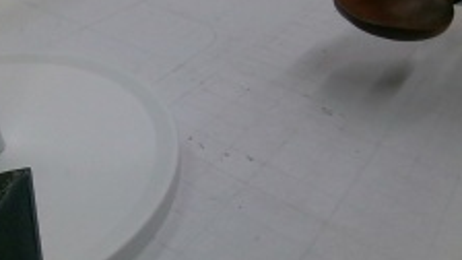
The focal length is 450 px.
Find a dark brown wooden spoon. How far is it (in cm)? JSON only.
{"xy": [401, 11], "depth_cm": 30.8}
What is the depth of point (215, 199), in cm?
23.2
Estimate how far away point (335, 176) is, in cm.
25.0
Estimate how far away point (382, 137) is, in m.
0.281
